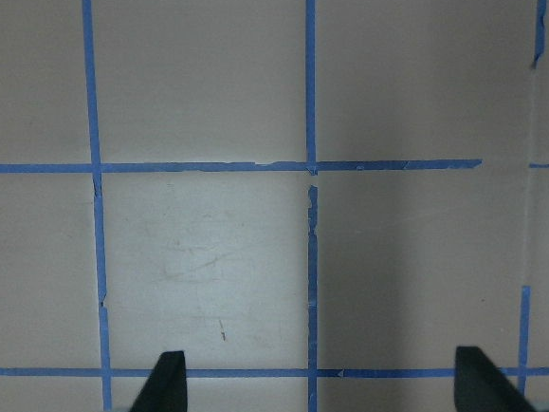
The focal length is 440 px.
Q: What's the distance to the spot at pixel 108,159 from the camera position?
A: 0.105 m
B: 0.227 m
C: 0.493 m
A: C: 0.493 m
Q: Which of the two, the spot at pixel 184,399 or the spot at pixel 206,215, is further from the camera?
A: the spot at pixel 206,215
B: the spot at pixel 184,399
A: A: the spot at pixel 206,215
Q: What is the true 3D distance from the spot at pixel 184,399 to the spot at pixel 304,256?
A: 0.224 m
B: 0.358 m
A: B: 0.358 m
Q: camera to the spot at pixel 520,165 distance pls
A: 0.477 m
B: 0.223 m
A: A: 0.477 m
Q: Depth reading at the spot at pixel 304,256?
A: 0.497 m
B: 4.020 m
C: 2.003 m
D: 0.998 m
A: A: 0.497 m
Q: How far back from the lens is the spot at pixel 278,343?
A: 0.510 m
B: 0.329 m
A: A: 0.510 m
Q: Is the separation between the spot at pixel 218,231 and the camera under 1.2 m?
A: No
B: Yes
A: B: Yes
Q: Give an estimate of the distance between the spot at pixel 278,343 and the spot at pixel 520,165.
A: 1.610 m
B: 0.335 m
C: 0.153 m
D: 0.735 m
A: B: 0.335 m
